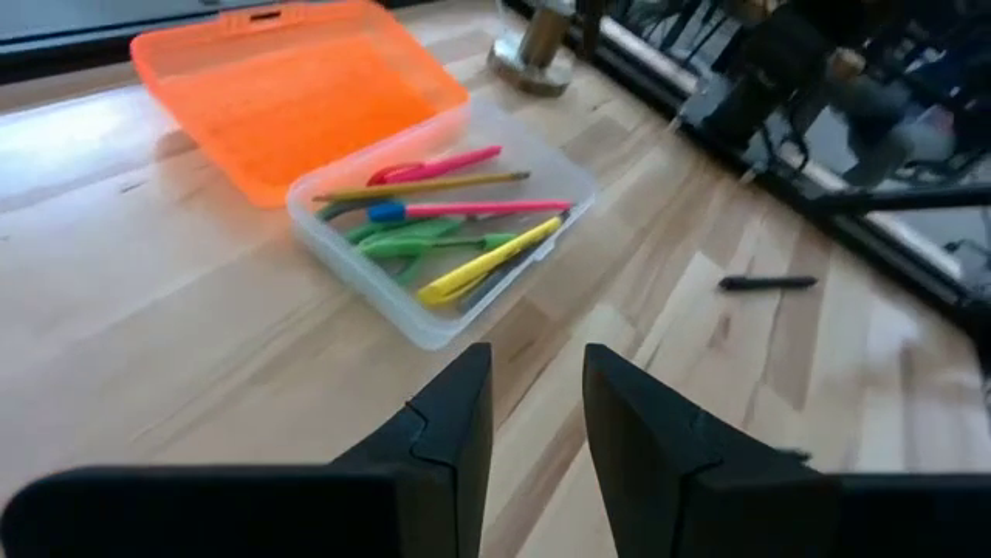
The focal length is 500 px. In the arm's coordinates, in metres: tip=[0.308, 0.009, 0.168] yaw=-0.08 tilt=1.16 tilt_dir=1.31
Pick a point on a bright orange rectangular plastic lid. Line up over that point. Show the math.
Bright orange rectangular plastic lid: pixel (296, 90)
Where the gripper would land: below the image
Offset right in the image: about -0.123 m
Offset up in the image: about 0.304 m
Image right, in the arm's axes = (cos(yaw), sin(yaw)) = (cos(-0.08), sin(-0.08)) = (0.997, -0.080)
Image up, in the arm's axes = (-sin(yaw), cos(yaw)) = (0.080, 0.997)
Move = offset right * image right + offset up * image up = -0.123 * (0.997, -0.080) + 0.304 * (0.080, 0.997) = (-0.098, 0.313) m
Target = tip + move = (0.308, 0.009) + (-0.098, 0.313) = (0.210, 0.322) m
Distance to move = sqrt((-0.098)^2 + 0.313^2) = 0.328 m
Lined up before moving (within 0.02 m)? 0.328 >= 0.02, so no
